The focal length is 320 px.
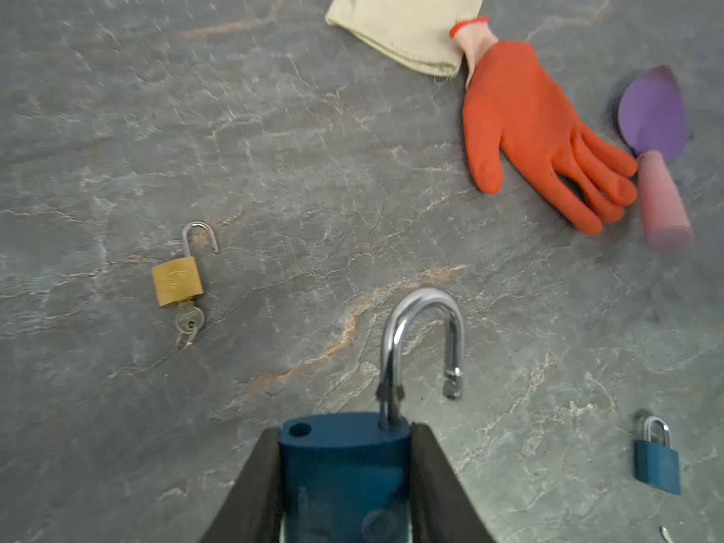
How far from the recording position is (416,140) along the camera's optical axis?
26.9 cm

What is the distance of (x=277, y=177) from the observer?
0.230 m

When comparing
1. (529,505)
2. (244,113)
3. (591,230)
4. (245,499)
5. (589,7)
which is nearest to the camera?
(245,499)

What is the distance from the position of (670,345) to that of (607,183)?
12.7 centimetres

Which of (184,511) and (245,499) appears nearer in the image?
(245,499)

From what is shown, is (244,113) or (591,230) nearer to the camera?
(244,113)

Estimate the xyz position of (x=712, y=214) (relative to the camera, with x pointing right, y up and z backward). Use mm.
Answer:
(325, 50, -321)

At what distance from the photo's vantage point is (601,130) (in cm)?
32.2

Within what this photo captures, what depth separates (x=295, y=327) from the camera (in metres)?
0.202

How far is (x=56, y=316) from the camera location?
0.173 metres

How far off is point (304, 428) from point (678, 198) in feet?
1.094

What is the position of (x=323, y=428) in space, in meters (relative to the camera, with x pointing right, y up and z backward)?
(-0.011, -0.042, -0.091)

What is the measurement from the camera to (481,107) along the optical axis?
270 mm

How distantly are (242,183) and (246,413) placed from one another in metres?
0.144

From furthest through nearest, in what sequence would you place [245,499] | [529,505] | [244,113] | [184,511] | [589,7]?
1. [589,7]
2. [244,113]
3. [529,505]
4. [184,511]
5. [245,499]

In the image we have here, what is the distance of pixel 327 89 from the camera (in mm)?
265

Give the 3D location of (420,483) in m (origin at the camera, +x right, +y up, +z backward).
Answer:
(0.014, -0.047, -0.078)

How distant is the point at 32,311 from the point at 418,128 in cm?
29.3

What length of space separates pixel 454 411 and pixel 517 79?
259 mm

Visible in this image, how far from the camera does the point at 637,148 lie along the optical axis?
0.320m

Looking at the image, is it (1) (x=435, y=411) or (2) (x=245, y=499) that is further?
(1) (x=435, y=411)

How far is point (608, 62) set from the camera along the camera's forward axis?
0.359 metres

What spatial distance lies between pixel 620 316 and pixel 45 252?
0.404m
